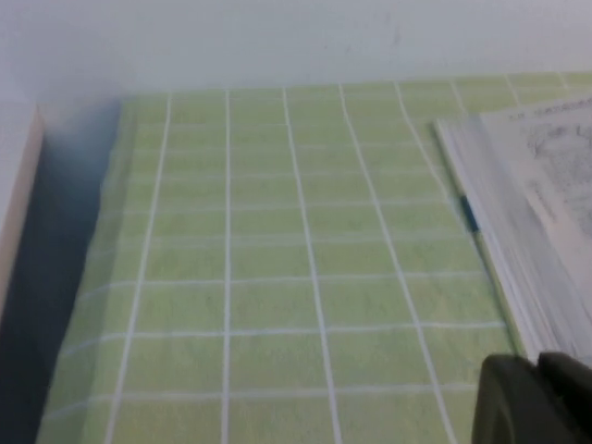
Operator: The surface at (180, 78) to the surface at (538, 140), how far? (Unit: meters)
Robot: approx. 0.307 meters
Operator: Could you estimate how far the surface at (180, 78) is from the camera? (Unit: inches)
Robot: approx. 23.4 inches
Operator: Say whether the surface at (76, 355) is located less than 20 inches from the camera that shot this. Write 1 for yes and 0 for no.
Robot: 1
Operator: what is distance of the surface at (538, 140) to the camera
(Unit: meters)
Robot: approx. 0.507 meters
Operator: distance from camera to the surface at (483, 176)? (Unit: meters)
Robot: approx. 0.477 meters
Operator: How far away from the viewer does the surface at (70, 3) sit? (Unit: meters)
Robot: approx. 0.540 meters
